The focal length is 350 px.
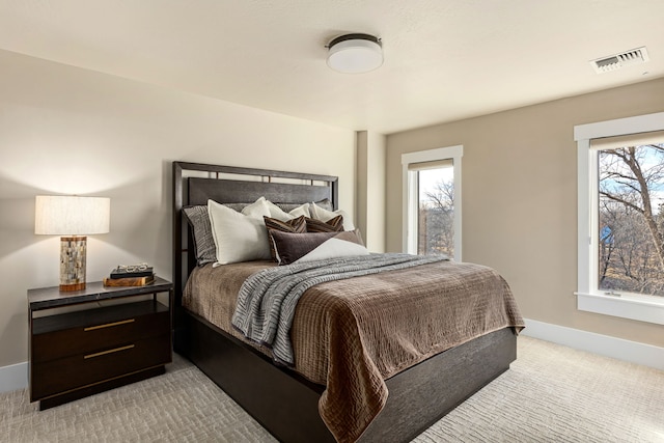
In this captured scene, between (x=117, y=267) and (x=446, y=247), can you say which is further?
(x=446, y=247)

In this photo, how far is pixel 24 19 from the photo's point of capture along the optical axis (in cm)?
203

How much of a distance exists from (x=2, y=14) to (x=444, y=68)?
2.82 m

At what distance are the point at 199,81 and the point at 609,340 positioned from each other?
4195 millimetres

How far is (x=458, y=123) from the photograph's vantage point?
417 centimetres

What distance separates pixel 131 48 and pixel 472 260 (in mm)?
3779

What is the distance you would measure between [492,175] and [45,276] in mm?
4188

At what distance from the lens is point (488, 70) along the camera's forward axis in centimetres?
271

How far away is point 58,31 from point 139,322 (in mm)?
1950

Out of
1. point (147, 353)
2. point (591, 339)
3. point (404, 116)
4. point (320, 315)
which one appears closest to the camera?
point (320, 315)

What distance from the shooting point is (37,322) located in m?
2.35

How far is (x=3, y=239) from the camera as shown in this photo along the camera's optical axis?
7.97 feet

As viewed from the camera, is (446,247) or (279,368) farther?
(446,247)

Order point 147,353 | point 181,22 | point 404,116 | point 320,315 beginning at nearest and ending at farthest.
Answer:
point 320,315 < point 181,22 < point 147,353 < point 404,116

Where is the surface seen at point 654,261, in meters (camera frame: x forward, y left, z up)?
(2.94, -2.70, -0.34)

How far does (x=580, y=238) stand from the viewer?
10.6ft

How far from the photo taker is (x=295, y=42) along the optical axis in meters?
2.28

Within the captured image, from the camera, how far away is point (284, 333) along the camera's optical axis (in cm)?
177

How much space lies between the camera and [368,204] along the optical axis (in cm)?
469

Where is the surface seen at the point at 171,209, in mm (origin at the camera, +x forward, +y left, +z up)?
(3197, 1460, 113)

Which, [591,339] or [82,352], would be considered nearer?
[82,352]

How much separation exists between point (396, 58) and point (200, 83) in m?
1.67

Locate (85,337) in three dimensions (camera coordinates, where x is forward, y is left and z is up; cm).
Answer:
(230, 161, -76)
